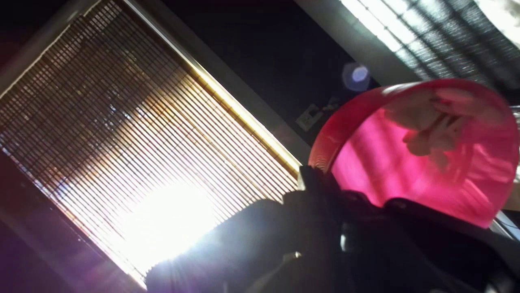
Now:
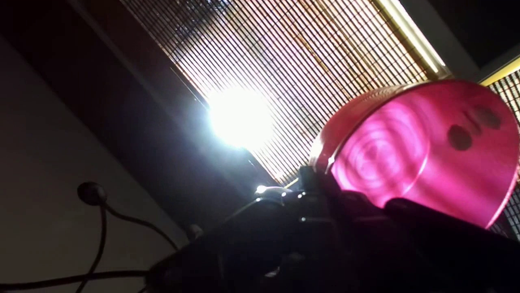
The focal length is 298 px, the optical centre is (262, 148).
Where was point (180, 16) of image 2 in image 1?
[65, 154]
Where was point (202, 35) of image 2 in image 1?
[89, 172]
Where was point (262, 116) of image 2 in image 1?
[159, 250]
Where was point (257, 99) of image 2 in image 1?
[152, 232]
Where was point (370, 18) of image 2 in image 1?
[252, 148]
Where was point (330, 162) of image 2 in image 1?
moved
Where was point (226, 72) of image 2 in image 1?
[117, 208]
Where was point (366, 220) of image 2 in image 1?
on the gripper
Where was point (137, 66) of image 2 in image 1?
[10, 211]
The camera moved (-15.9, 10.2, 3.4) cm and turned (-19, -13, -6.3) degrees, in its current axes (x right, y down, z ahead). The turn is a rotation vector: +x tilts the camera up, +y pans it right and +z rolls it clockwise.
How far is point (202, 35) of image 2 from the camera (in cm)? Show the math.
Same point in image 1: (89, 172)
Lens distortion: small
With the camera's turn undone = (89, 172) rotated by (19, 13, 6.3) degrees = (170, 59)
Disparity in x = 170 - 202 = -32 px
Pixels from centre = 170 - 262 = -92 px
Depth = (focal length × move right - pixels from centre × move ahead) / disparity = (298 × (-15.9) - (-92) × 3.4) / (-32) = (-4738.2 - (-312.8)) / (-32) = -4425.4 / (-32) = 138.3 cm
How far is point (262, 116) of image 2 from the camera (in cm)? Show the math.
Same point in image 1: (159, 250)
Lens distortion: small
With the camera's turn undone = (159, 250) rotated by (19, 13, 6.3) degrees = (230, 138)
Disparity in x = 230 - 262 = -32 px
Pixels from centre = 230 - 262 = -32 px
Depth = (focal length × move right - pixels from centre × move ahead) / disparity = (298 × (-15.9) - (-32) × 3.4) / (-32) = (-4738.2 - (-108.8)) / (-32) = -4629.4 / (-32) = 144.7 cm
